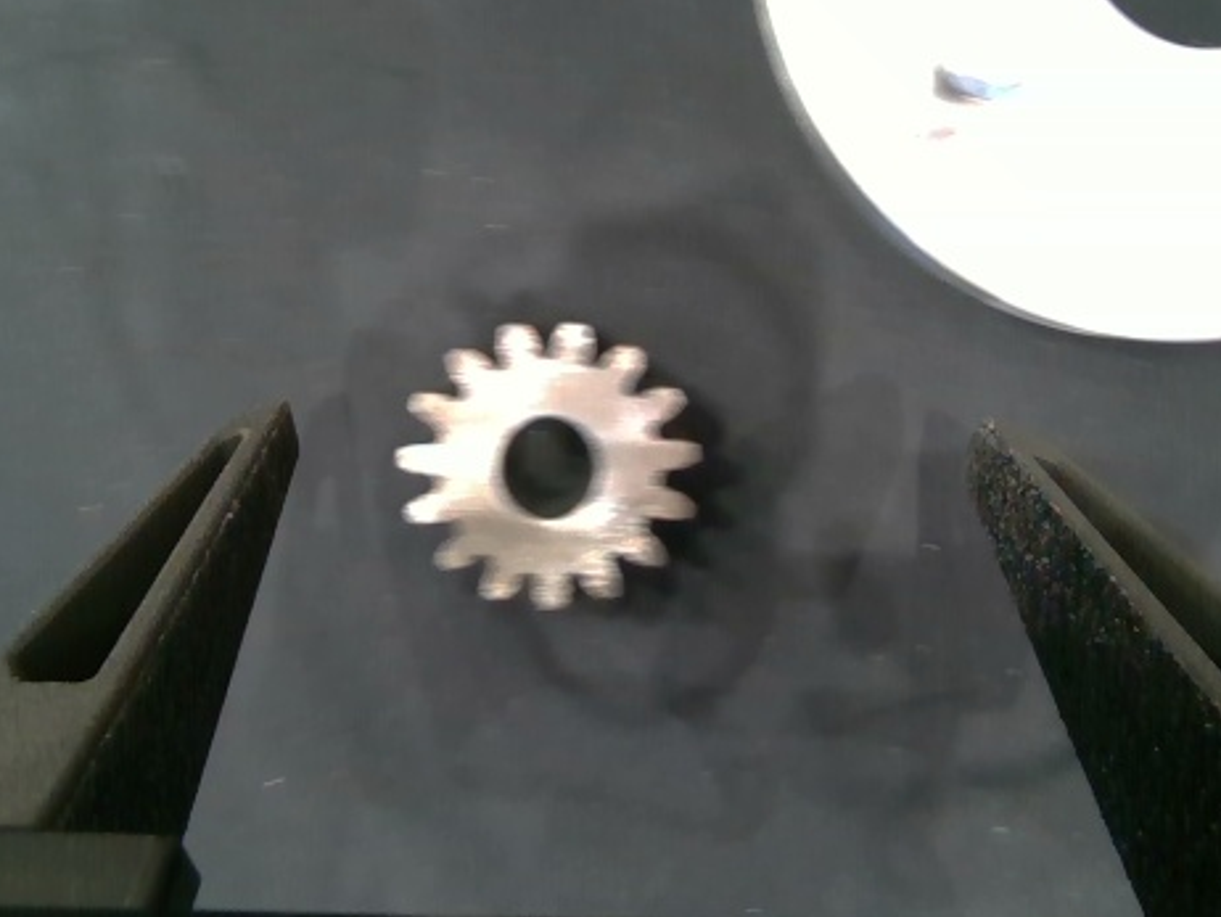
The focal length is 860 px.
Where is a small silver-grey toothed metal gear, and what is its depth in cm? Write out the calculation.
Pixel: (551, 384)
Endpoints: (411, 471), (699, 459)
Apparent size = sqrt((699 - 411)**2 + (471 - 459)**2) = 288 px
Actual size ~ 4.1 cm
Distance = focal length * actual size / apparent size = 860 * 4.1 / 288 = 12.2 cm
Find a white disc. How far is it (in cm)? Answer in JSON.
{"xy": [1156, 199], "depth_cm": 13.1}
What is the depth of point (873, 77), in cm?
12.8
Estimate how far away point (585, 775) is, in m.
0.16
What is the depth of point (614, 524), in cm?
12.3
